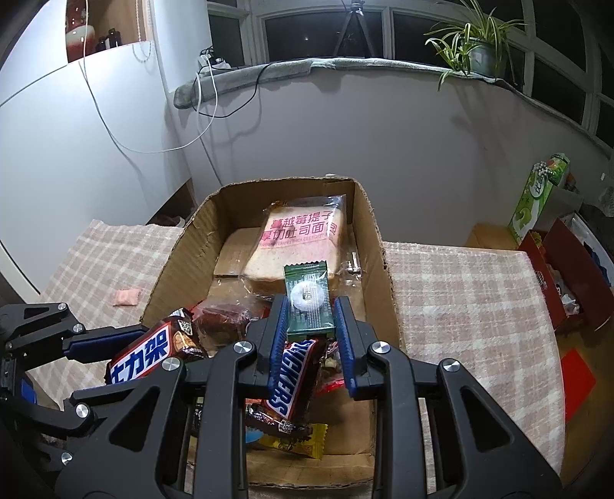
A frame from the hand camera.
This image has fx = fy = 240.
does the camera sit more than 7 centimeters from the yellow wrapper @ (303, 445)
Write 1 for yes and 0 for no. 1
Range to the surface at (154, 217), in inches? 25.4 inches.
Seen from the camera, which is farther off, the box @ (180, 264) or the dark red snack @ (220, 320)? The box.
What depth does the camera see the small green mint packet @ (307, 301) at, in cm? 11.9 centimeters.
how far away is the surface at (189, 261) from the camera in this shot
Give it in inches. 7.9 inches.
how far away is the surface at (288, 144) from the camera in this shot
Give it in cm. 58.7 centimeters.
